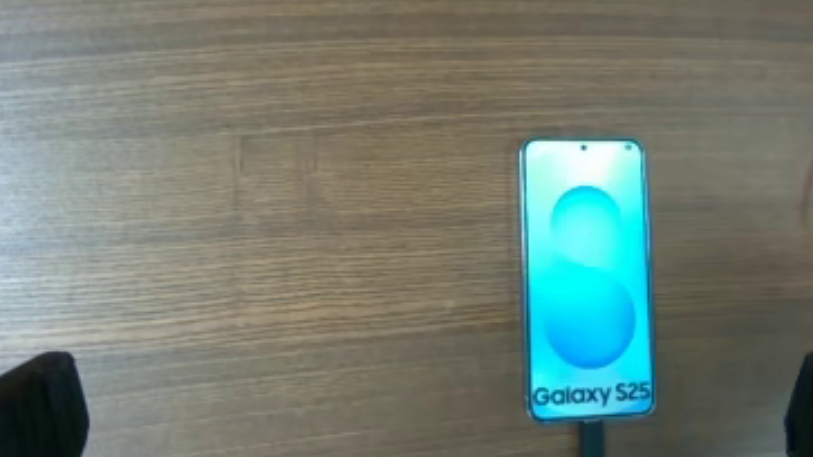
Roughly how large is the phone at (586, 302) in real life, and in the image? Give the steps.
Physical size ≈ 14.4 cm
Endpoints: (582, 143), (590, 418)
Size in the image = √((590 − 582)² + (418 − 143)²) = 275 px
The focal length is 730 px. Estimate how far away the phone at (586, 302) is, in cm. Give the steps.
Depth = focal length × physical size / size in the image = 730 × 14.4 / 275 = 38.2 cm
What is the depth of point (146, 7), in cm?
36.7
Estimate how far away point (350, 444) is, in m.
0.356
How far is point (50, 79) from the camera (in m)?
0.353
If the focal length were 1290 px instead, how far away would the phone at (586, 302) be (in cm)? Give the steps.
Depth = focal length × physical size / size in the image = 1290 × 14.4 / 275 = 67.5 cm
